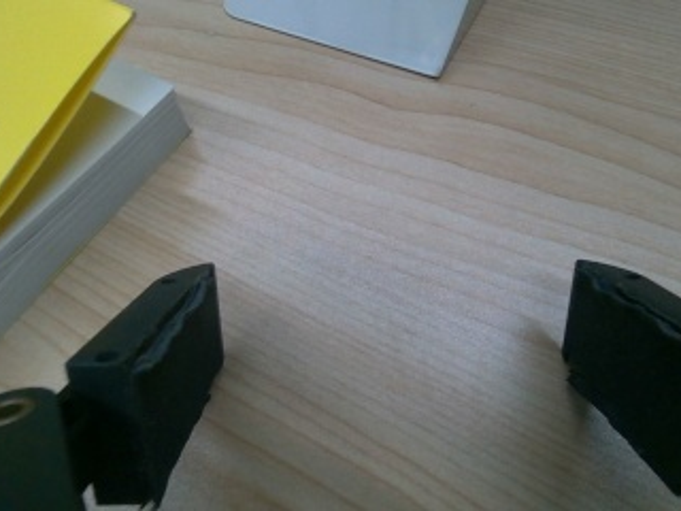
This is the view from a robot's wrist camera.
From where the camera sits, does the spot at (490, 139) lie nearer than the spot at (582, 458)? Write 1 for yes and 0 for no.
0

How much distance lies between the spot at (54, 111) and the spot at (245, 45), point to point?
0.077 m

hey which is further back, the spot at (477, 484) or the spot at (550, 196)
the spot at (550, 196)

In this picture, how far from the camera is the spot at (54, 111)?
0.096 m

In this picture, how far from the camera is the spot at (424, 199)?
0.122 m

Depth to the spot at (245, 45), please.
0.155 m

